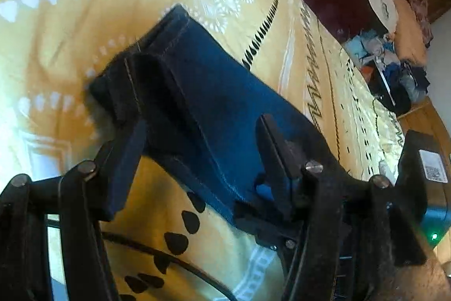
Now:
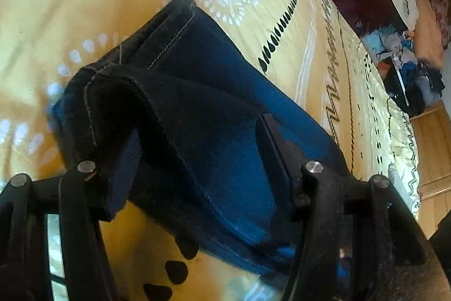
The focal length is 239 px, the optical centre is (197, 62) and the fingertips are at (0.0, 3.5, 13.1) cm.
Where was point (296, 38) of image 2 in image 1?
[275, 44]
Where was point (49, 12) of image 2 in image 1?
[81, 17]
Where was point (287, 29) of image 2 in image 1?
[267, 36]
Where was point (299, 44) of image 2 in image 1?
[279, 48]
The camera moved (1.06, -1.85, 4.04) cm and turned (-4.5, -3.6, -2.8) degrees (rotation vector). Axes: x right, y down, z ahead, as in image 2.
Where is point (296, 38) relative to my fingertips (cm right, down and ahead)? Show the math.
In image 1: (275, 44)
Lens distortion: small
With the camera's turn undone = (275, 44) rotated by (4.5, 3.6, 2.8) degrees = (294, 29)
Shift in y = 29 − 38 = -9 px, too small to triangulate
Depth by eye ≈ 33.2 cm
Right of the camera ≈ 14.7 cm
Down from the camera ≈ -3.5 cm
From the fingertips = (right, down, depth) − fingertips = (14.7, -3.5, 33.2) − (0.0, 3.5, 13.1) = (14.7, -7.0, 20.1) cm
Between the fingers? no
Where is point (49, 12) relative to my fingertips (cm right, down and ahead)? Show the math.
In image 1: (81, 17)
Lens distortion: too large to triangulate
Depth by eye ≈ 11.5 cm
Right of the camera ≈ -8.4 cm
Down from the camera ≈ -2.8 cm
From the fingertips = (right, down, depth) − fingertips = (-8.4, -2.8, 11.5) − (0.0, 3.5, 13.1) = (-8.4, -6.3, -1.6) cm
Between the fingers? no
